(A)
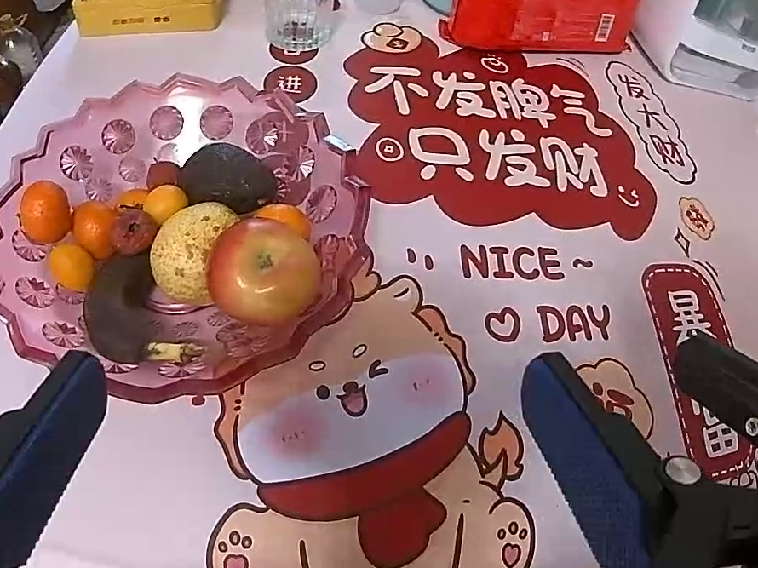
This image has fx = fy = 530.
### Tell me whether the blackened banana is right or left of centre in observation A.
Left.

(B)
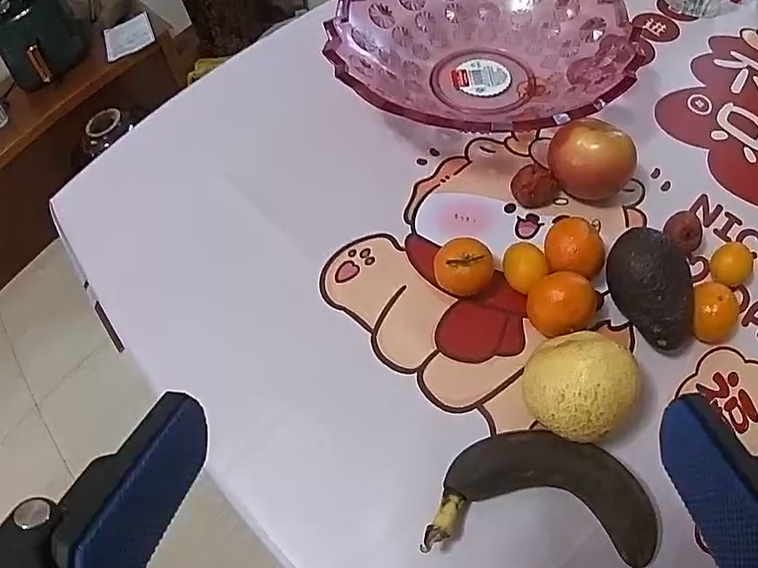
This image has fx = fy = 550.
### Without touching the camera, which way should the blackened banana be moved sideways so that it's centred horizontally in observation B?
Left.

